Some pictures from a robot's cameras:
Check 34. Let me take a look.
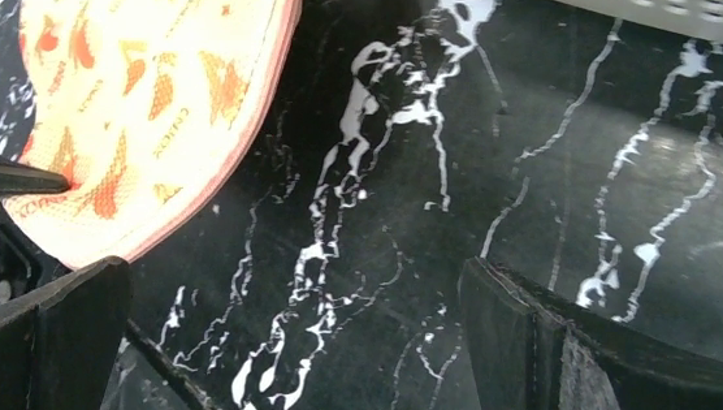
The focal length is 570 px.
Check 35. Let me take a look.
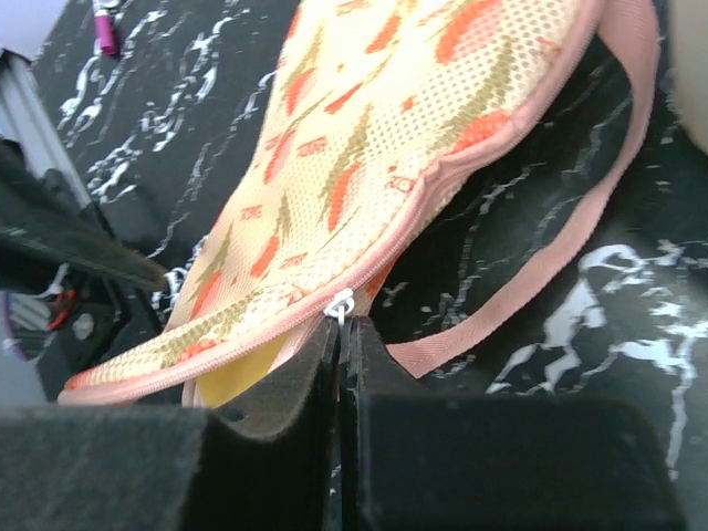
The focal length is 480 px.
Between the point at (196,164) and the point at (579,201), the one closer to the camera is the point at (579,201).
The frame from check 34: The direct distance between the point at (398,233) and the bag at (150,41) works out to 14.0 centimetres.
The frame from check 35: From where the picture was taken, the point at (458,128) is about 16.0 centimetres away.
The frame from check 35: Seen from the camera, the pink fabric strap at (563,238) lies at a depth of 20.0 centimetres.
